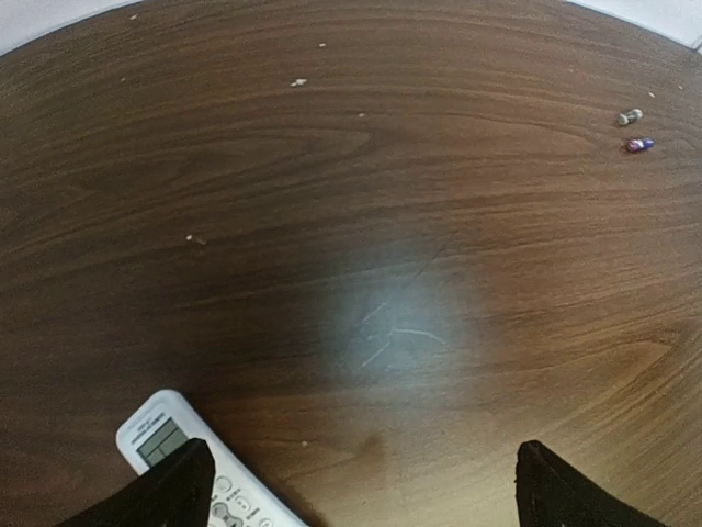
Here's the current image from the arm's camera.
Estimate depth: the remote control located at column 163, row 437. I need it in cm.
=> Maybe 16.0 centimeters.
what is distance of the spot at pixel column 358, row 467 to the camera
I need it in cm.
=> Roughly 18.8 centimeters.
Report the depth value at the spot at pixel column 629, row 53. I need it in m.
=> It's about 0.336 meters away.
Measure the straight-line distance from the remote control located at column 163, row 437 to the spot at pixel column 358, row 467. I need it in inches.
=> My estimate is 4.2 inches.
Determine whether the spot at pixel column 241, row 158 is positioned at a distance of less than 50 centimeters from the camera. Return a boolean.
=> true
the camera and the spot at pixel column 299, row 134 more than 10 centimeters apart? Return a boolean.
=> true
